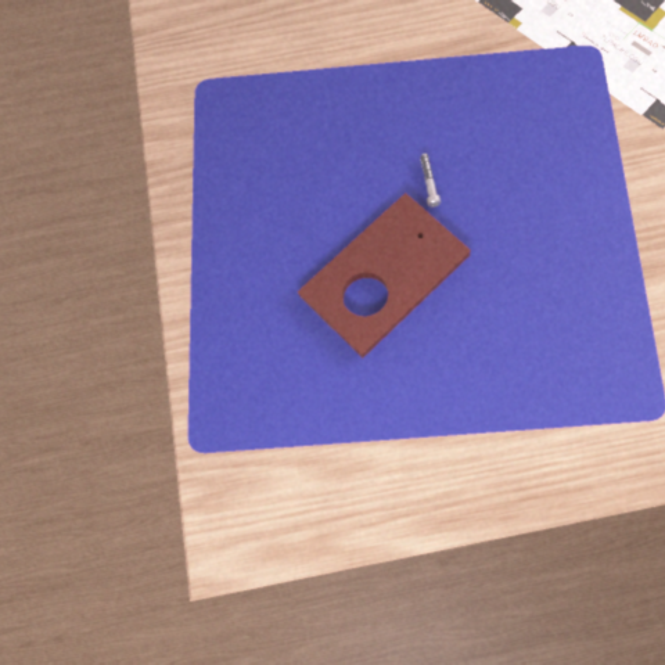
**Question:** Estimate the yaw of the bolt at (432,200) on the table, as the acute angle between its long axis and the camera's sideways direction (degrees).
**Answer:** 81 degrees

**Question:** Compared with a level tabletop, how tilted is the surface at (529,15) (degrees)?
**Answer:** 0 degrees

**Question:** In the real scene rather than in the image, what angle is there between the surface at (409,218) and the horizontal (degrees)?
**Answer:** 0 degrees

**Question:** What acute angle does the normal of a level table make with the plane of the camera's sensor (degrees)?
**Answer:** 71 degrees

